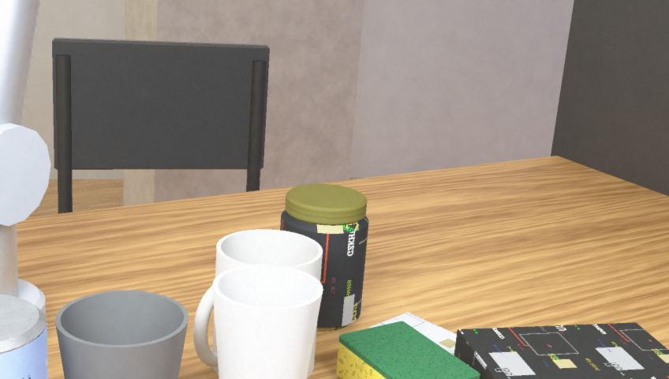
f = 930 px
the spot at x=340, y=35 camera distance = 309 cm
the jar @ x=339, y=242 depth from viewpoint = 75 cm
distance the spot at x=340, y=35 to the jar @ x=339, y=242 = 241 cm
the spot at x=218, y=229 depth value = 99 cm
